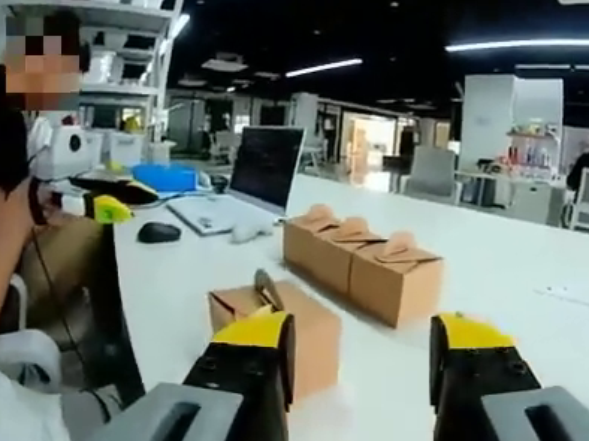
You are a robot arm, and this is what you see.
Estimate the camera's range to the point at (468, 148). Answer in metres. roughly 4.79 meters
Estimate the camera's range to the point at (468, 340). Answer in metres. roughly 0.08 meters
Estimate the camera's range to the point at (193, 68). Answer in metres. roughly 5.50 meters
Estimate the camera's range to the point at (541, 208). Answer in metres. roughly 2.39 meters
